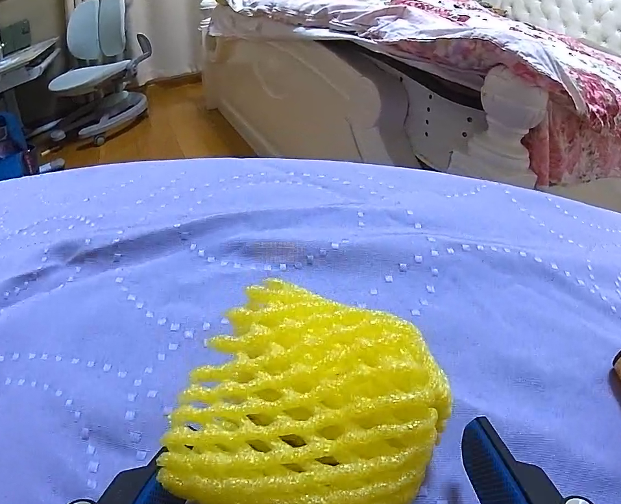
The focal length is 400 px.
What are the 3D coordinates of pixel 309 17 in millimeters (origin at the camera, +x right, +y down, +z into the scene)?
(-8, -555, 817)

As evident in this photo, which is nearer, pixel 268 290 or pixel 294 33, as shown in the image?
pixel 268 290

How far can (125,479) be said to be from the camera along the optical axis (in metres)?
0.07

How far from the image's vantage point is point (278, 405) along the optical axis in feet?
0.26

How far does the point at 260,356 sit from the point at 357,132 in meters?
0.79

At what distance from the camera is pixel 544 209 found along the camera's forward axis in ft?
0.78

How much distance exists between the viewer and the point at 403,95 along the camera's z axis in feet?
2.35

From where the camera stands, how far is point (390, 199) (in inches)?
9.13

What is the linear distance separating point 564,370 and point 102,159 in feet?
6.34

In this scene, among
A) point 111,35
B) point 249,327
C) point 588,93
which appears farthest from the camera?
point 111,35

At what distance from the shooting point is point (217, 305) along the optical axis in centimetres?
16.8

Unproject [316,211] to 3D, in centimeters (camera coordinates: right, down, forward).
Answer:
(0.3, -2.2, 21.7)

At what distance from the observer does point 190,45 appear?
7.585ft

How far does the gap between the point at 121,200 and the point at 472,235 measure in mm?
213

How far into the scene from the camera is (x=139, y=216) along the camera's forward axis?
22.2 cm

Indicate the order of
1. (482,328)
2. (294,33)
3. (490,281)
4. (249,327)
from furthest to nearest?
(294,33) > (490,281) > (482,328) > (249,327)

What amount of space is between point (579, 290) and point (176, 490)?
205 mm

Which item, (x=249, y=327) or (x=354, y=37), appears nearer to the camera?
(x=249, y=327)

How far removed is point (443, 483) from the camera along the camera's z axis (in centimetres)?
10.8

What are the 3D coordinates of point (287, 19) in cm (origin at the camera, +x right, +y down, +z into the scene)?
(-6.3, -60.1, 89.3)

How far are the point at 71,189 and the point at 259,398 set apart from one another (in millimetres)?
254

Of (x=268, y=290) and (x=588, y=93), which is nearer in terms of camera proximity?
(x=268, y=290)

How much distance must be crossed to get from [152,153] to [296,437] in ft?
5.93
